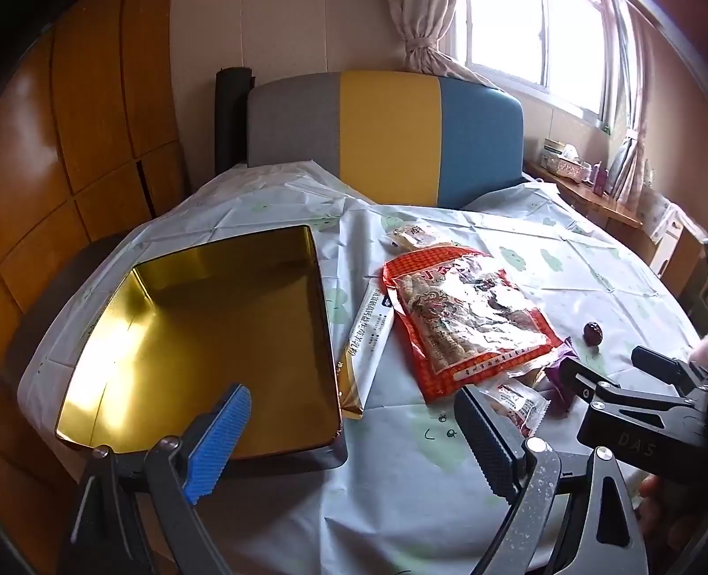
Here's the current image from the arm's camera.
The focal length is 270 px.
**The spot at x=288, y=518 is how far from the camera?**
13.4cm from the camera.

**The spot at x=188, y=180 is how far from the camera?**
122.5cm from the camera.

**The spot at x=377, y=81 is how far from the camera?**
80.0cm from the camera.

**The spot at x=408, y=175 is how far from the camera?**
95.5cm from the camera.

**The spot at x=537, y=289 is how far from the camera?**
33.5cm from the camera.

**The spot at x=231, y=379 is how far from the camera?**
22.3cm from the camera.

